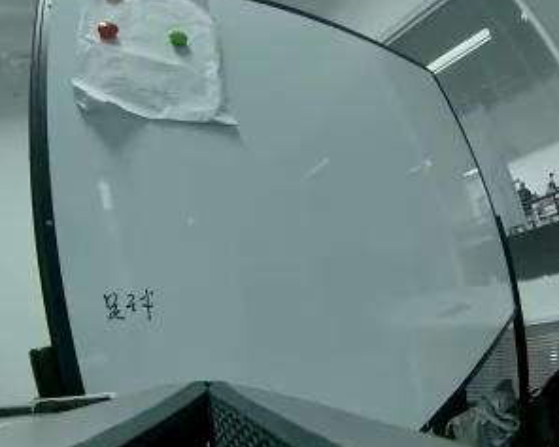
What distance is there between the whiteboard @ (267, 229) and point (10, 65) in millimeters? ~2717 millimetres
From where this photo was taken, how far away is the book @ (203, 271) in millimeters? Not visible
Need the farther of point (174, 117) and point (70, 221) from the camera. Point (174, 117)
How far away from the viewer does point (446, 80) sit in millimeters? ~1602 millimetres
